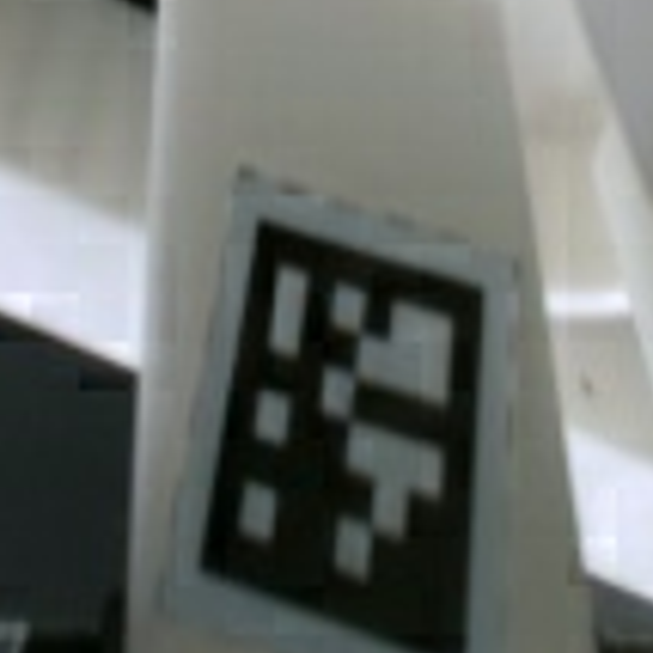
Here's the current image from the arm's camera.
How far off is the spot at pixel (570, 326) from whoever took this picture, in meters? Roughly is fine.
0.18m
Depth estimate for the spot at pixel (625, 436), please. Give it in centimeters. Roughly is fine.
17cm
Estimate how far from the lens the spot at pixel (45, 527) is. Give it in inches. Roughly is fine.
10in
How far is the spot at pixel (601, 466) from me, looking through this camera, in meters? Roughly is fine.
0.17m
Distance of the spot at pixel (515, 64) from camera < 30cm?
yes
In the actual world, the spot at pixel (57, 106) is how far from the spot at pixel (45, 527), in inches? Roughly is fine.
4in
